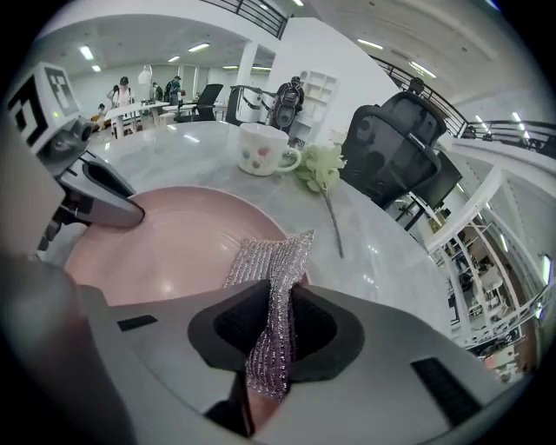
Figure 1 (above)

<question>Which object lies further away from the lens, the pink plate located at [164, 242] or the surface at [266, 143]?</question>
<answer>The surface at [266, 143]</answer>
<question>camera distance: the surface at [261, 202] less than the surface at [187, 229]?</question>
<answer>No</answer>
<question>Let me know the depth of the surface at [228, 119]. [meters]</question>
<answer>2.704 m</answer>
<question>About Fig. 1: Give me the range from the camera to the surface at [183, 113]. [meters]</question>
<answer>1.654 m</answer>
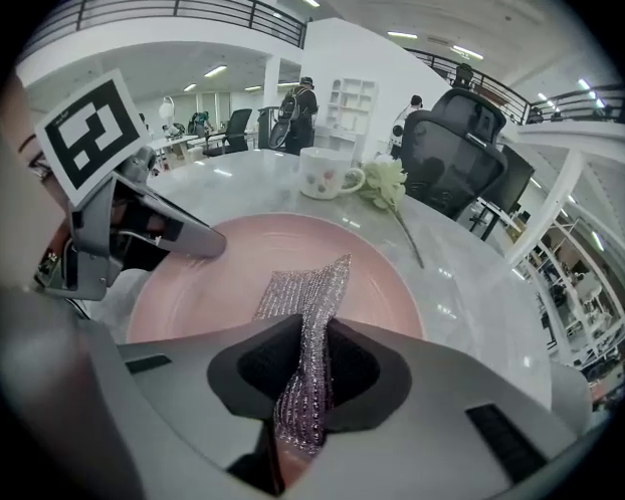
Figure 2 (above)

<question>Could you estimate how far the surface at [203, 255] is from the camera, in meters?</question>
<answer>0.138 m</answer>
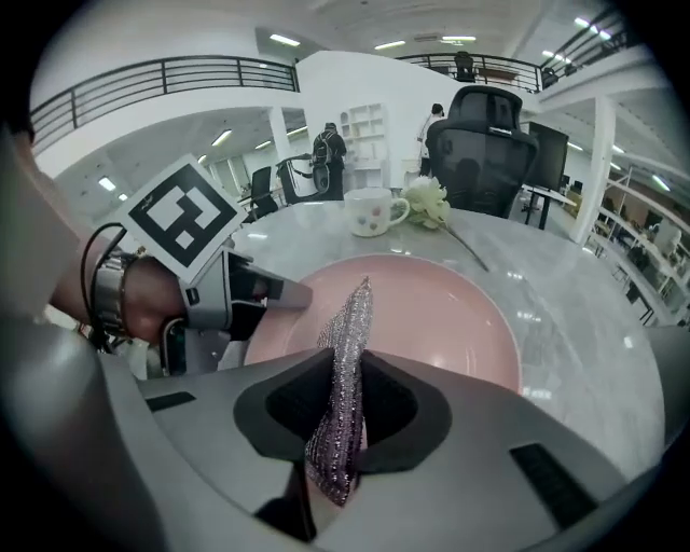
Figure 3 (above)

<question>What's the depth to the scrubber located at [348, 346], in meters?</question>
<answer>0.100 m</answer>
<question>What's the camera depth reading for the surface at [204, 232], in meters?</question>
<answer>0.082 m</answer>
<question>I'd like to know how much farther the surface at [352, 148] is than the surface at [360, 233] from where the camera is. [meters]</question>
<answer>2.741 m</answer>
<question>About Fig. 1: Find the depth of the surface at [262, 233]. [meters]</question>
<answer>0.153 m</answer>
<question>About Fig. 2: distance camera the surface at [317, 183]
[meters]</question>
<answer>0.275 m</answer>
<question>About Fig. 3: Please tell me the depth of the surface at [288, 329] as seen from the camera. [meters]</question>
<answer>0.177 m</answer>
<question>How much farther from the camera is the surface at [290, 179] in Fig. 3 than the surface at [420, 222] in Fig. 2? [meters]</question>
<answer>2.743 m</answer>
